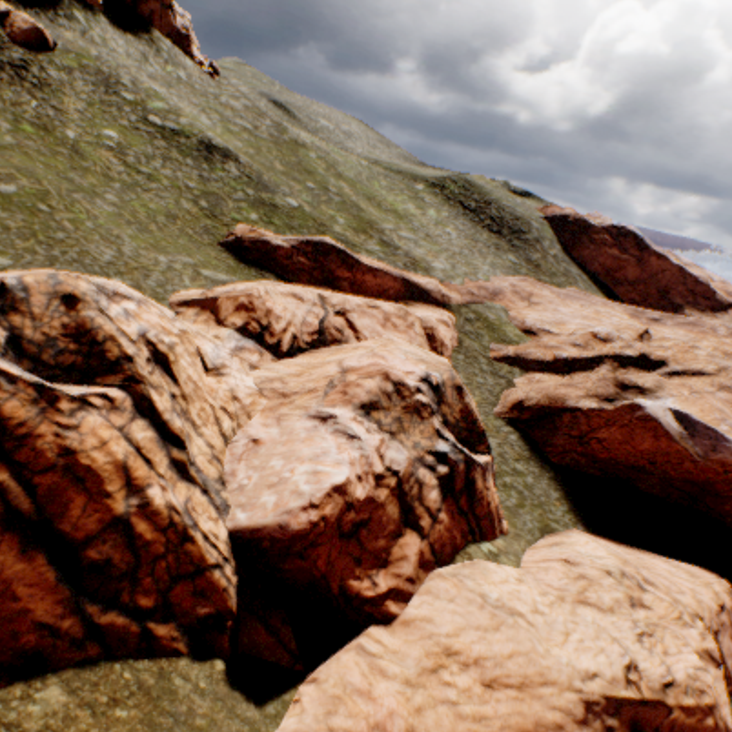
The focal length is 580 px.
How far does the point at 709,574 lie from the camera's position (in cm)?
3001

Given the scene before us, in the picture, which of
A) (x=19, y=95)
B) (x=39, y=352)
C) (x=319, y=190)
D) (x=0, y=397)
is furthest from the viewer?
(x=319, y=190)

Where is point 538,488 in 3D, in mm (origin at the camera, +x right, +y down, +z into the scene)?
(9659, 7100, 33179)

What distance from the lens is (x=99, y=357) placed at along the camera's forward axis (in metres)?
18.0

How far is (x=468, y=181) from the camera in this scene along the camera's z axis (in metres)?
78.8

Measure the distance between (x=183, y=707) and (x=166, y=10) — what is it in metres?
69.6

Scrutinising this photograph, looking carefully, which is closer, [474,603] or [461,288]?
[474,603]

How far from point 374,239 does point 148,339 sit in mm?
35187

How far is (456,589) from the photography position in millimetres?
20956

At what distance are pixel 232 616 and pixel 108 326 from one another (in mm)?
10170

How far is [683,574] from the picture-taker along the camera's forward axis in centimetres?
2839

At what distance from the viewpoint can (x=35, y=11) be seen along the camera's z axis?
2035 inches

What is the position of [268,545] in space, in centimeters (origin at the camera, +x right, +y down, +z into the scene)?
(-323, 592, 1835)

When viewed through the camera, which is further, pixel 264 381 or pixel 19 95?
pixel 19 95

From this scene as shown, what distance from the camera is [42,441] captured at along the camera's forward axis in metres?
15.2

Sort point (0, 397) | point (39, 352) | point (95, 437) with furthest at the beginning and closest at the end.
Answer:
1. point (39, 352)
2. point (95, 437)
3. point (0, 397)

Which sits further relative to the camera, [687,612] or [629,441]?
[629,441]

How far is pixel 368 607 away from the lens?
19519 mm

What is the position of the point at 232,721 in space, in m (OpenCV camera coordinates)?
(-3.83, 10.16, 15.21)

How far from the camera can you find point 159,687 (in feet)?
49.4

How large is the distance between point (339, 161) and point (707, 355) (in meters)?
42.4

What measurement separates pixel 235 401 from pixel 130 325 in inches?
247

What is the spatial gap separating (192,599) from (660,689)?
1619cm
